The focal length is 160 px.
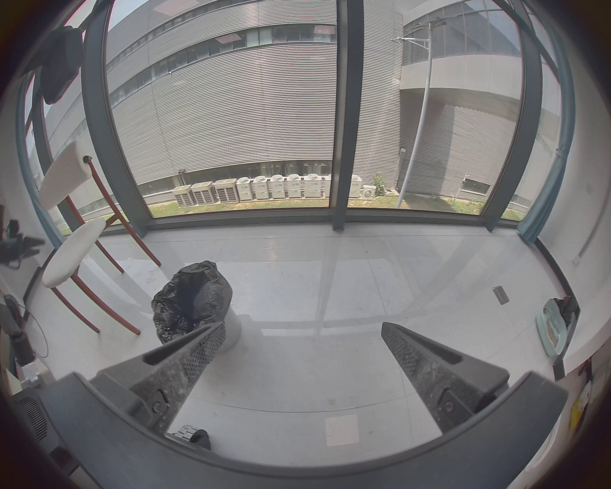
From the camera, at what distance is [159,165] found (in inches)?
30.28

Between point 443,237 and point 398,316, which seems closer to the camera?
point 398,316

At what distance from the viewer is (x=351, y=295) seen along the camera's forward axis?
0.67 meters

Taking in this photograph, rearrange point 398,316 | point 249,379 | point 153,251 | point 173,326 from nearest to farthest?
1. point 173,326
2. point 249,379
3. point 398,316
4. point 153,251

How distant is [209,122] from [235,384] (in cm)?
114.7

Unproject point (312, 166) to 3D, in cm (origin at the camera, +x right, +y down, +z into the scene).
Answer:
(3.8, -43.6, 87.3)

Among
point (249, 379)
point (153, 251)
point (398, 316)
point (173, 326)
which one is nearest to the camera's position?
point (173, 326)

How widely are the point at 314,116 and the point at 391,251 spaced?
80.4 centimetres

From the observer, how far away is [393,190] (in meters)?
0.94

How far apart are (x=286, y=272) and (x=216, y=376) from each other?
0.51 m

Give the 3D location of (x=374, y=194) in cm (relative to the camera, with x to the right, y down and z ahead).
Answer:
(43.0, -31.5, 96.4)

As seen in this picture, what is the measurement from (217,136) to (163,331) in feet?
2.94

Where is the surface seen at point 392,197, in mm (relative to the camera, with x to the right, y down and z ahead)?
(569, -307, 974)

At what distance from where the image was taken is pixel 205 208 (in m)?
1.02

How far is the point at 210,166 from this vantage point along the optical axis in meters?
0.83

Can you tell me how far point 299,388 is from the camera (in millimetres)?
425

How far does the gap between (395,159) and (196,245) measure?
50.08 inches

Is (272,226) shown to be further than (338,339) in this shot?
Yes

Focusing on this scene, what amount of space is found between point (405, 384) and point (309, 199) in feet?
3.38

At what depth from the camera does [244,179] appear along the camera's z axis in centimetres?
90.5

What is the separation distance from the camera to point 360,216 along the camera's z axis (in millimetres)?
1005

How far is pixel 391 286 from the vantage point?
68.9 cm
